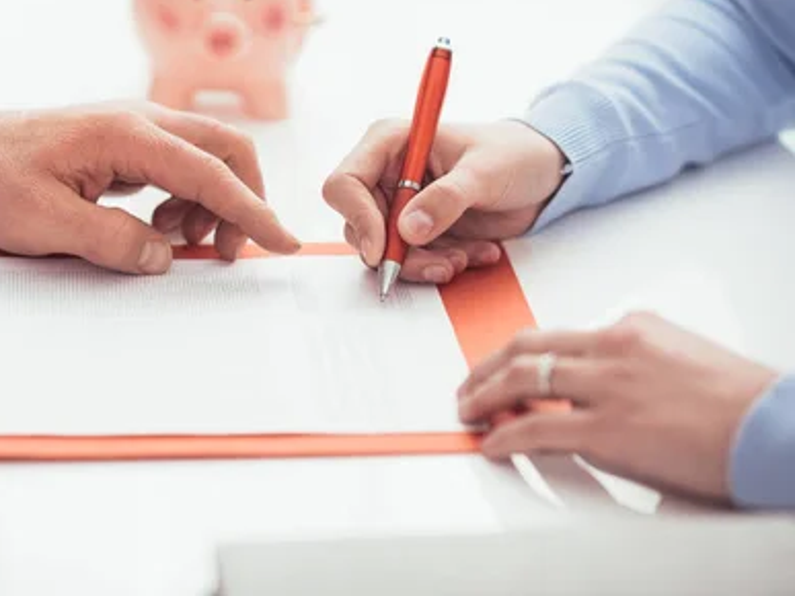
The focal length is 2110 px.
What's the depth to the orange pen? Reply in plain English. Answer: I'd estimate 90 cm.
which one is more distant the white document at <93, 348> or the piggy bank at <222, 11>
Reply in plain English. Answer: The piggy bank is deeper.
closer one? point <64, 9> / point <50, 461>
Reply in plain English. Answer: Point <50, 461>, it seems.
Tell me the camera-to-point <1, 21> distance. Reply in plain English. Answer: It's about 110 cm away.
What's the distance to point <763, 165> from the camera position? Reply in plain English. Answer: Depth: 97 cm.
